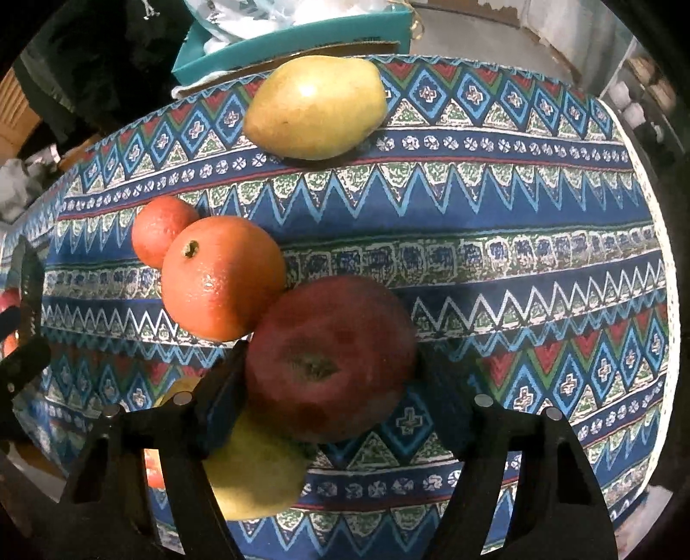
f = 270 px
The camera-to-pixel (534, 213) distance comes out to 13.2 centimeters.
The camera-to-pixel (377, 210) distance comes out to 14.9 centimeters.
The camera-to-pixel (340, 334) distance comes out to 8.6 centimeters.
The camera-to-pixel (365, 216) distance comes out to 15.0 centimeters.
